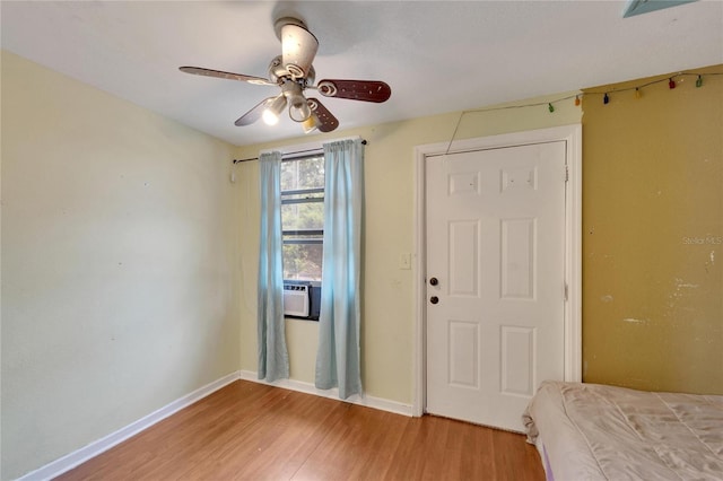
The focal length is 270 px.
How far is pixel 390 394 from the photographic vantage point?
2.29 metres

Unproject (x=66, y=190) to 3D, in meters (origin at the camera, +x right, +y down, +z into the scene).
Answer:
(-1.84, -0.31, 1.71)

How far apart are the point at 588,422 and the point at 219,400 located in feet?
8.76

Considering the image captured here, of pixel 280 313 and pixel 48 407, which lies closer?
pixel 48 407

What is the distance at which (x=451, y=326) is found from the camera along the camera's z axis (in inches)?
85.5

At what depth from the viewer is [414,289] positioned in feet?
7.32

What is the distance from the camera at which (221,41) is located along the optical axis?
140 centimetres

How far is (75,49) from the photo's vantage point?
147 centimetres

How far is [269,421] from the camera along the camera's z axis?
2143mm

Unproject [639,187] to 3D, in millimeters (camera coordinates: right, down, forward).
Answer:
(1750, -330, 1729)

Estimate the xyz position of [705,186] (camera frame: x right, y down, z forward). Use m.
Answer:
(2.02, -0.32, 1.62)

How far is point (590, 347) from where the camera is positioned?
5.96ft

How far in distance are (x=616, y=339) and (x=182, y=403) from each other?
10.8 feet

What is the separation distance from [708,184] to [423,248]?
1.70m

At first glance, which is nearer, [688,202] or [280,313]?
[688,202]

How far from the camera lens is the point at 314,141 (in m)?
2.58

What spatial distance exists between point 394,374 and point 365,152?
6.23ft

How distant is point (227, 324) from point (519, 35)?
319 centimetres

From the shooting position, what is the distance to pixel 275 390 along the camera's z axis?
8.64 ft

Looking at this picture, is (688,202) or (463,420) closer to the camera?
(688,202)

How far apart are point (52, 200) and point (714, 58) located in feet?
12.8
